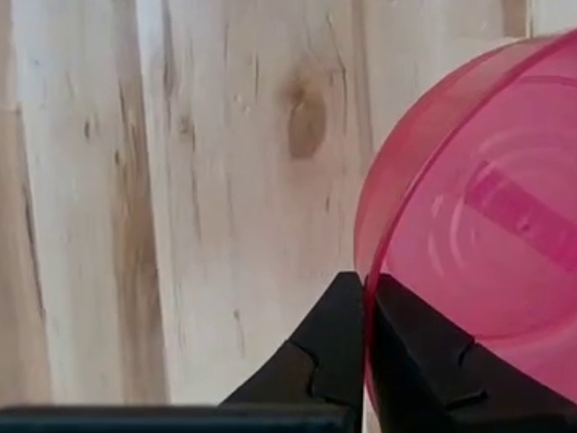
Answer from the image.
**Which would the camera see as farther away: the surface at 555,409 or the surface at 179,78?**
the surface at 179,78

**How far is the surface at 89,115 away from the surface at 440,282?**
around 5.8 in

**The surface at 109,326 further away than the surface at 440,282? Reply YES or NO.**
YES

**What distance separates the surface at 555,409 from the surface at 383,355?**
around 1.3 in

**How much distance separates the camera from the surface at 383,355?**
around 3.3 in

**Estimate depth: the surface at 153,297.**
around 8.6 in

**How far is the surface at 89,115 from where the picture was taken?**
around 8.1 in

